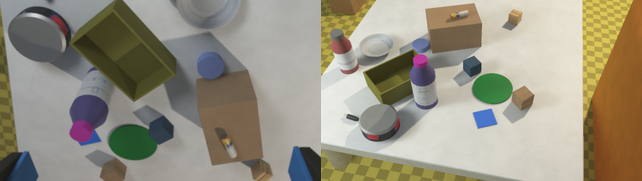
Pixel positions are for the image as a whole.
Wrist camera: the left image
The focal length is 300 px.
[request] Do I correct left or right to get aligned with the tray @ x=125, y=50?
[reply] left
[request] Compared with the jaws, is the battery @ x=228, y=145 on the left or the right?
[reply] right
[request] Is the cap @ x=209, y=65 sitting left or right of the fingertips?
[reply] right
[request] Which way is the can @ x=40, y=33 from the gripper, left or right?
[reply] left
